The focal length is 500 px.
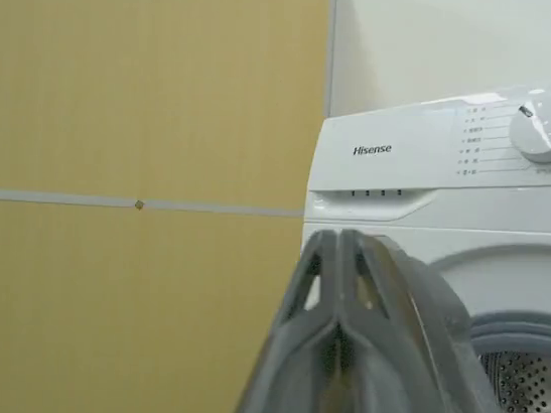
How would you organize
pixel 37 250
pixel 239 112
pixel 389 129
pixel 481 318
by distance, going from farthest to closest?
pixel 239 112, pixel 37 250, pixel 389 129, pixel 481 318

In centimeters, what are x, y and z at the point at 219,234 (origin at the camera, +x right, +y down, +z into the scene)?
(-12.7, 6.3, 114.3)

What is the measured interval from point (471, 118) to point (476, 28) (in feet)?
1.877

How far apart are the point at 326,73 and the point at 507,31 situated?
0.476 metres

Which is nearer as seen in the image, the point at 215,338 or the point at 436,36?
the point at 436,36

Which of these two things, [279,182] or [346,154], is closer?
[346,154]

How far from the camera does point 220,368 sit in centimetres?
116.7

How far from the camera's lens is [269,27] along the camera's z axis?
45.43 inches

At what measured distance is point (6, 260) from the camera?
0.917 m

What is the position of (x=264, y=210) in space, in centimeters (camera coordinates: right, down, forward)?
(-2.6, 0.9, 119.7)

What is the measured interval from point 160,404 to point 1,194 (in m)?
0.539

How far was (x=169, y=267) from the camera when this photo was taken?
108.7 cm

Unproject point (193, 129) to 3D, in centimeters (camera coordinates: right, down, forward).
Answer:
(-17.2, -16.3, 108.0)

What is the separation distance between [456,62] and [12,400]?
3.501 feet

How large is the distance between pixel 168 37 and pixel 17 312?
595 millimetres

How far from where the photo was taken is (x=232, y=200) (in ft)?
3.770

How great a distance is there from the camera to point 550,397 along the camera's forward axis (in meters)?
0.417

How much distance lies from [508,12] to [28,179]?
3.032 ft

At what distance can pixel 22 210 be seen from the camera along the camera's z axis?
3.039 feet

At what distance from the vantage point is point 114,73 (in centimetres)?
97.8

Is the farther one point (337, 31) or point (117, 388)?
point (337, 31)

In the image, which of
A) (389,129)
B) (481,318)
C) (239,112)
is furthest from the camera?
(239,112)

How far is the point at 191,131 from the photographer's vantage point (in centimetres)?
107.8
